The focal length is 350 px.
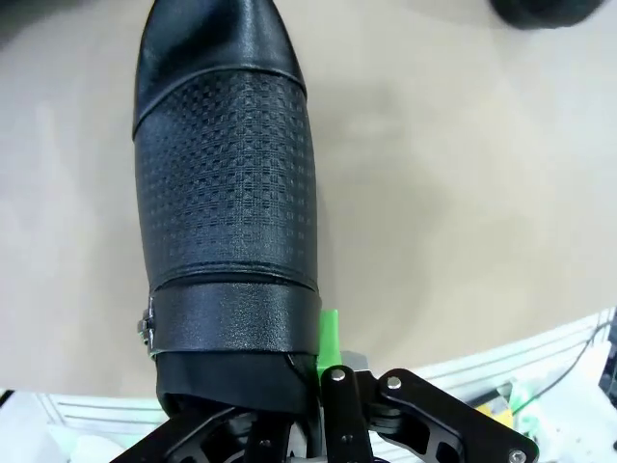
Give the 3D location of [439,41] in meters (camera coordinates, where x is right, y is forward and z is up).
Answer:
(0.086, 0.200, 0.131)

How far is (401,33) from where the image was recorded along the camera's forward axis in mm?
197

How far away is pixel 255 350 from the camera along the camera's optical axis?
0.337 feet

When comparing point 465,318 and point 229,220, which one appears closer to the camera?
point 229,220

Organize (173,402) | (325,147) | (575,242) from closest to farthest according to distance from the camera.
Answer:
(173,402), (325,147), (575,242)

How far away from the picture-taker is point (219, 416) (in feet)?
0.315

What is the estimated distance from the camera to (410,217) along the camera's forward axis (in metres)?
0.238

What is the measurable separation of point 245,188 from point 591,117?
11.65 inches

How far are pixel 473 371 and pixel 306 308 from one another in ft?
1.480

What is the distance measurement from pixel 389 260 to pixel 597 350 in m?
0.550

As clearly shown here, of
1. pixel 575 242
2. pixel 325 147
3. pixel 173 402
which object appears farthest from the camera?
pixel 575 242

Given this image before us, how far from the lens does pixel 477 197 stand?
236 millimetres

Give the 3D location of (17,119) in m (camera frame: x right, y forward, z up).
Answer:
(-0.231, 0.194, 0.093)

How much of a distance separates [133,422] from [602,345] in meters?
0.828

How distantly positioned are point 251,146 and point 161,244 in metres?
0.046

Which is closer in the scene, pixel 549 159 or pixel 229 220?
pixel 229 220

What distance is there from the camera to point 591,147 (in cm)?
22.7

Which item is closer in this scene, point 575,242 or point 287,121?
point 287,121

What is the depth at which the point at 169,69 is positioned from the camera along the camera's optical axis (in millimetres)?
120

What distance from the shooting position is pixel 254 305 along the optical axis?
0.105 metres

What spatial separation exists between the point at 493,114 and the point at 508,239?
0.098 m

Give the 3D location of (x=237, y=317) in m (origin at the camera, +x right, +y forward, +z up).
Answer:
(-0.022, 0.103, -0.024)

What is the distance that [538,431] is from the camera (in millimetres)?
432
